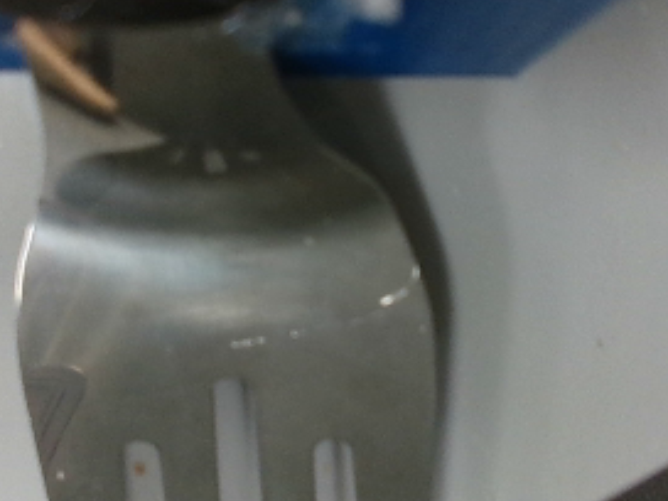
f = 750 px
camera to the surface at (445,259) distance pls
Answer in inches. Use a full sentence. From the viewpoint of this photo, the surface at (445,259) is 3.2 inches away.
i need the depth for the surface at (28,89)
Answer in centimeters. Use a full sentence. From where the picture was taken, the surface at (28,89) is about 7.3 centimeters away.
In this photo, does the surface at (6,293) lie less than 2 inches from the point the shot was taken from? Nope.
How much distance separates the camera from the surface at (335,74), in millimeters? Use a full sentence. The distance from the camera to the surface at (335,74) is 73 millimeters.
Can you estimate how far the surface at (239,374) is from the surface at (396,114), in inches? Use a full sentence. The 3D distance between the surface at (396,114) and the surface at (239,374) comes to 1.3 inches.
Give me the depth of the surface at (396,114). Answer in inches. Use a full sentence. Looking through the camera, the surface at (396,114) is about 3.0 inches away.
